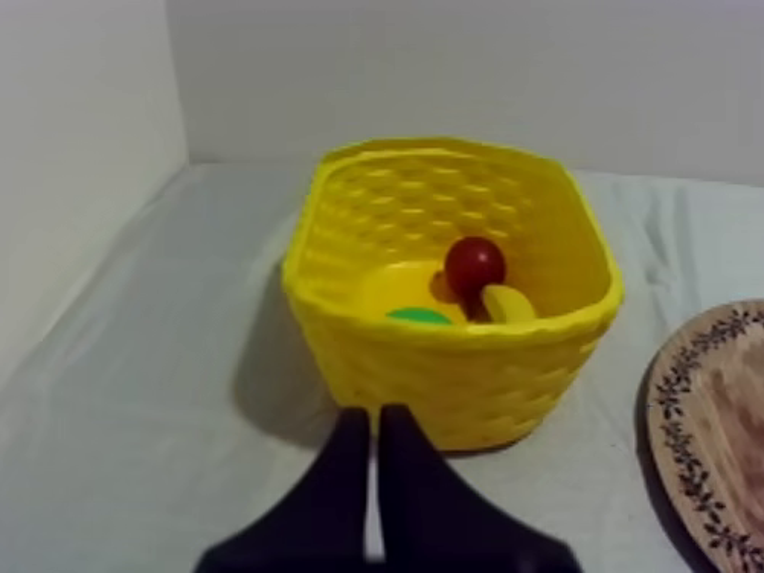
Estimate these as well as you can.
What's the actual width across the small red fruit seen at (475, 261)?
4.9cm
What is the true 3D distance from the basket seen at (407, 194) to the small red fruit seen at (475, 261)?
8.5cm
